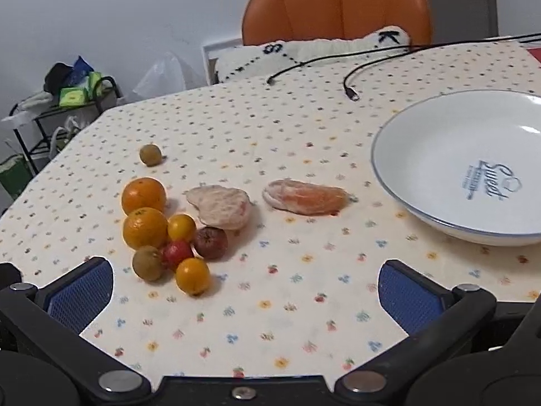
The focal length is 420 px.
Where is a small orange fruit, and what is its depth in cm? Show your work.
Pixel: (146, 225)
Edges: (122, 228), (166, 228)
Size in pixels = 166 - 122 = 44 px
Actual size ~ 3.8 cm
Distance = focal length * actual size / size in pixels = 420 * 3.8 / 44 = 36.3 cm
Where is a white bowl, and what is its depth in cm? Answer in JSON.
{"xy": [490, 167], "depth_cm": 31.0}
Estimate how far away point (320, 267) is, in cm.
28.3
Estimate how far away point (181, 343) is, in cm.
25.4
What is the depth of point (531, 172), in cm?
28.7
